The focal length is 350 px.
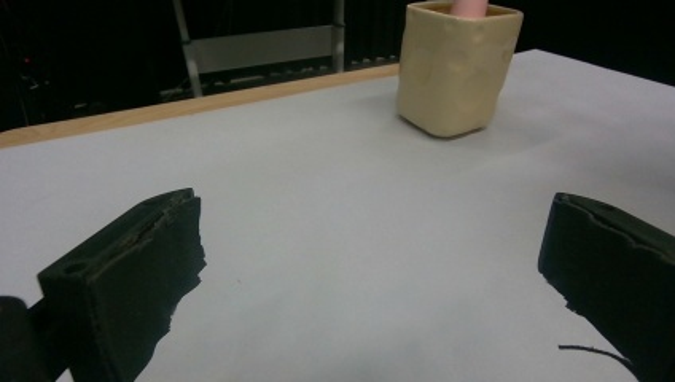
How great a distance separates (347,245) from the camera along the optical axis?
22.7 cm

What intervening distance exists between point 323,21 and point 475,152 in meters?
1.788

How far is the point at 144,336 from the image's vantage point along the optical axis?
2.62 inches

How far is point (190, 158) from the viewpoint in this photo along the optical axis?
309mm

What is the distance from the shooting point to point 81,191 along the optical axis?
266 mm

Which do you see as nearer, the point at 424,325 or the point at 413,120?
the point at 424,325

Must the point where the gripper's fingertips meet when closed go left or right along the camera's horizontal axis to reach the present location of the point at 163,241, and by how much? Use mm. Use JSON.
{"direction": "left", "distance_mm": 47}

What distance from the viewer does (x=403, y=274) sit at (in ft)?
0.684

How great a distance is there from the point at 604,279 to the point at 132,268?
3.65 inches

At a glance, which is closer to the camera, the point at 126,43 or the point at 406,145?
the point at 406,145

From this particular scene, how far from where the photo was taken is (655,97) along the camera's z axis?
44.0 cm

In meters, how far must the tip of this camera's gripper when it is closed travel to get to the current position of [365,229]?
0.127

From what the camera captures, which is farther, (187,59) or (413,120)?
(187,59)

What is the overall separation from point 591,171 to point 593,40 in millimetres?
699

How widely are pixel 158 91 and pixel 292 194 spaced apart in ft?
5.076

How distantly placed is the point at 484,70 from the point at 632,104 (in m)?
0.262

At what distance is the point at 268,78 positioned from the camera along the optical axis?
2.078 meters

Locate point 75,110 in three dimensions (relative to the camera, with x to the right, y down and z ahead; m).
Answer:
(-1.300, -0.402, 1.700)

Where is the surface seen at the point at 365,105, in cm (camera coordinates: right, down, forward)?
(3.3, -10.1, 40.7)

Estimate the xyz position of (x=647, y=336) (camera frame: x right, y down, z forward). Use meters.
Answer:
(0.057, 0.027, 0.063)

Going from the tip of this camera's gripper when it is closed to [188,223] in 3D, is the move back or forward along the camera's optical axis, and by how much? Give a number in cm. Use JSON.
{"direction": "back", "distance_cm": 3.1}

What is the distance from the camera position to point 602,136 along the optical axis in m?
0.357

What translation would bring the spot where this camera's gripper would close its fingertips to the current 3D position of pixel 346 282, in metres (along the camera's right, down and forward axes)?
(-0.005, 0.046, 0.089)

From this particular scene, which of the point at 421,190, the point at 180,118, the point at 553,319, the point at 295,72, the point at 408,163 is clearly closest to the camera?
the point at 553,319

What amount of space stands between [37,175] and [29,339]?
1.023 ft

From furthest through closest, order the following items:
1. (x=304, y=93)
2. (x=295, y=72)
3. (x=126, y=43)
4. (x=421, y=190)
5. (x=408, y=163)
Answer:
(x=295, y=72) > (x=126, y=43) > (x=304, y=93) > (x=408, y=163) > (x=421, y=190)

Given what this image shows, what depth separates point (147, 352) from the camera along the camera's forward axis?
68 mm
